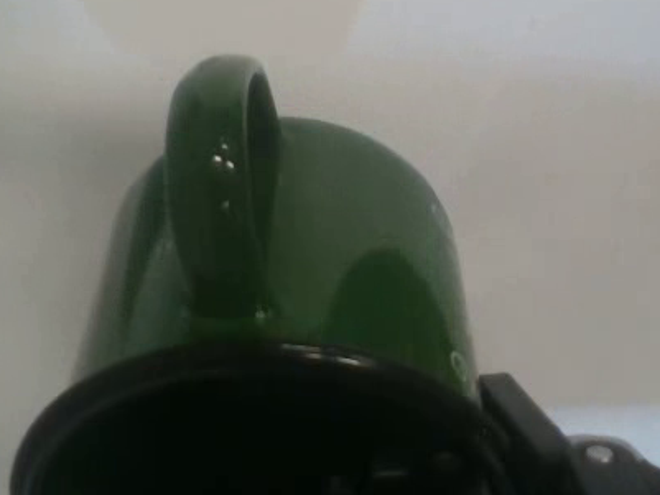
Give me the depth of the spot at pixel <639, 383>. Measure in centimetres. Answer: I'd estimate 35.1 cm.
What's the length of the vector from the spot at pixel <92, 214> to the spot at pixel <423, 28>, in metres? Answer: approx 0.124 m
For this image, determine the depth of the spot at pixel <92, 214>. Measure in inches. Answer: I'd say 13.1 in.
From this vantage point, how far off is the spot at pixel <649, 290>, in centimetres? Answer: Looks like 34.0 cm.
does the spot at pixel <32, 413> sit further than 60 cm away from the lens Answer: Nope.
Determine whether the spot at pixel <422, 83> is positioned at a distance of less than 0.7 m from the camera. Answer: Yep.
